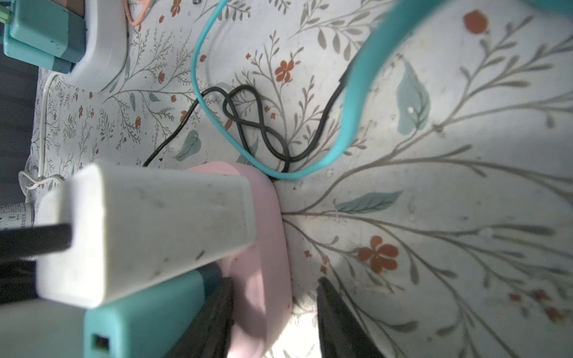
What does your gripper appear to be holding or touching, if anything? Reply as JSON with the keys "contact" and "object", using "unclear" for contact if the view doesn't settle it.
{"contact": "unclear", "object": "possibly the white and teal blocky item next to the rounded pink object"}
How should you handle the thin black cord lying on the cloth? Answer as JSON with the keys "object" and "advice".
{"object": "thin black cord", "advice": "Move it gently, avoid pulling it tight or bending it sharply, and ease its loops apart without snagging the other cord."}
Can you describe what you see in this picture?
A close-up shows a rounded pink object and white and teal blocky items on a floral-patterned cloth, with a teal cord and a looped black cord lying nearby.
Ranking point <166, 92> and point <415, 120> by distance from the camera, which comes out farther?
point <166, 92>
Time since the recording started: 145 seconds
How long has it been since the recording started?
It has been 145 seconds since the recording started.
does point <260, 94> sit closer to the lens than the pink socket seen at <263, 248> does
No
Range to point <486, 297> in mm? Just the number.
74
